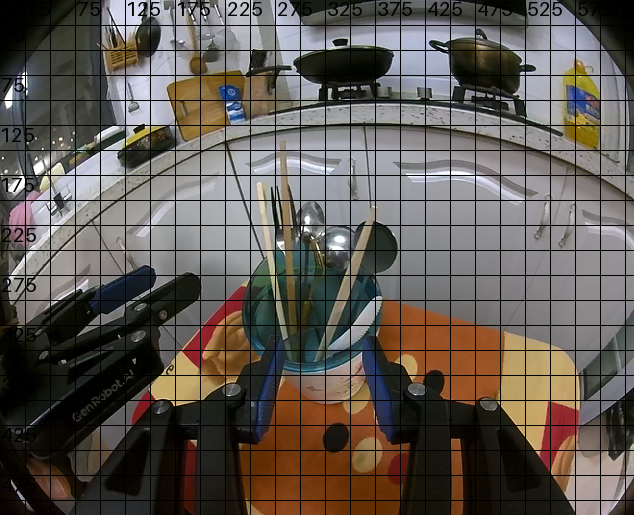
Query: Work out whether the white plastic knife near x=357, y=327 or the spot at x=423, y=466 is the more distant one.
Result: The white plastic knife near x=357, y=327.
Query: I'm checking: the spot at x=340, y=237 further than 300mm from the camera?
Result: No.
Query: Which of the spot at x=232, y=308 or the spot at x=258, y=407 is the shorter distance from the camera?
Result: The spot at x=258, y=407.
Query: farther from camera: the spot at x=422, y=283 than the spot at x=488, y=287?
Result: Yes.
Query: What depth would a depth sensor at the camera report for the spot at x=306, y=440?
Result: 223mm.
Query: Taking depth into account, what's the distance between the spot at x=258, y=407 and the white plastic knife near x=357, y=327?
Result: 104mm.
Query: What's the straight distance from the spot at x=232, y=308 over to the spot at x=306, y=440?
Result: 249mm.
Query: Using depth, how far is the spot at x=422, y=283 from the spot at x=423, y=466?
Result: 647mm.
